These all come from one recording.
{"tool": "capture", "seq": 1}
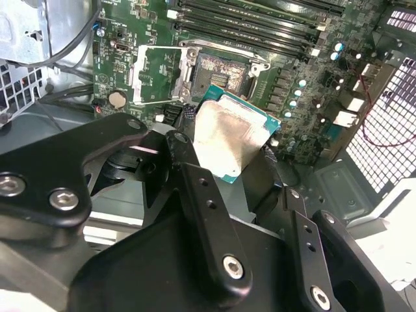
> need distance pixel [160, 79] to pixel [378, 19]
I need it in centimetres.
The real-world distance between pixel [160, 79] and pixel [378, 19] is approximately 23.6 cm.
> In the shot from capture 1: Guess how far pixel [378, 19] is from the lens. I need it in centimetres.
Pixel [378, 19] appears at a camera distance of 25.7 cm.
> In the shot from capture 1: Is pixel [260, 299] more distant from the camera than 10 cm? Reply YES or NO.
NO.
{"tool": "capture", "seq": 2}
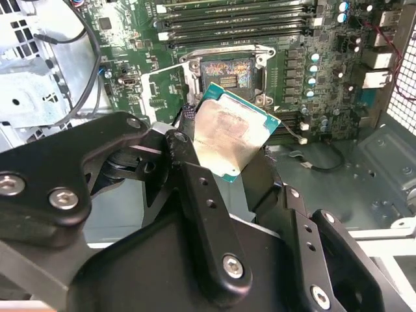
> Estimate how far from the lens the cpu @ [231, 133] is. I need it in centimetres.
The camera sees the cpu @ [231, 133] at a depth of 14.3 cm.
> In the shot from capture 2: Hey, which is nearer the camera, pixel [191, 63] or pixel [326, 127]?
Comparing how far pixel [191, 63] and pixel [326, 127] are from the camera, the nearer is pixel [191, 63].
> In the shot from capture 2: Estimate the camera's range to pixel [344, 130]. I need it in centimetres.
From the look of it, pixel [344, 130] is 32.6 cm from the camera.
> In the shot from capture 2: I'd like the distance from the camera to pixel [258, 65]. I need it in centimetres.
The estimated depth of pixel [258, 65] from the camera is 27.8 cm.
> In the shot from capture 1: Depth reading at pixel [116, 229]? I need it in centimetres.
Pixel [116, 229] appears at a camera distance of 22.3 cm.
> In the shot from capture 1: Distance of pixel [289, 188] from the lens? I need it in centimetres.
The camera is separated from pixel [289, 188] by 11.8 cm.
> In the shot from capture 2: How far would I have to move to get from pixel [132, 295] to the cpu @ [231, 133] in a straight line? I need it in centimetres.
The real-world distance between pixel [132, 295] and the cpu @ [231, 133] is approximately 10.3 cm.
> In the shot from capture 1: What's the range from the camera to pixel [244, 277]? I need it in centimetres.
The estimated depth of pixel [244, 277] from the camera is 6.1 cm.
